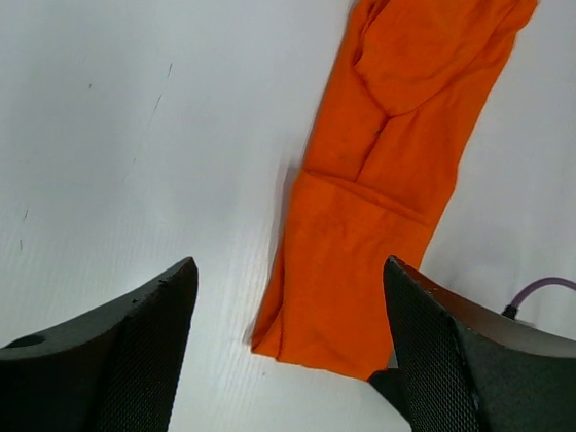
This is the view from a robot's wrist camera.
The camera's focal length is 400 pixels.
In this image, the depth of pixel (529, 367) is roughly 2.3 inches.
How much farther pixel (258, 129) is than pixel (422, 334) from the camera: 8.6 inches.
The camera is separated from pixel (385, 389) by 13.6 inches.
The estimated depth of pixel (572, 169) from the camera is 19.7 inches.
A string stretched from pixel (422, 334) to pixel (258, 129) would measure 9.8 inches.
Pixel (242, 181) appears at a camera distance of 12.6 inches.
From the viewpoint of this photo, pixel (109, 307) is 3.9 inches away.
